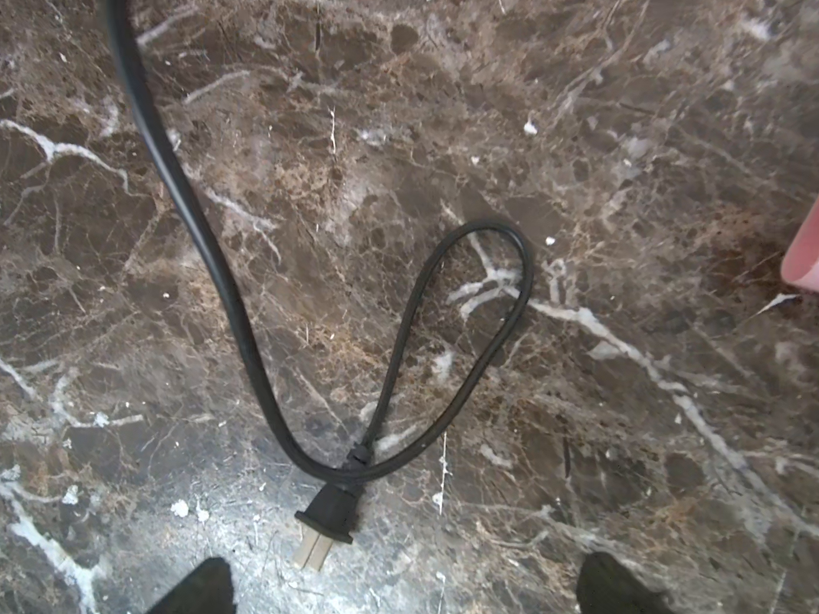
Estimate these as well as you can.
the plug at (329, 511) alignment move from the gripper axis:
left: 3.7 centimeters, down: 5.7 centimeters
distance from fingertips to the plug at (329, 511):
9.8 centimeters
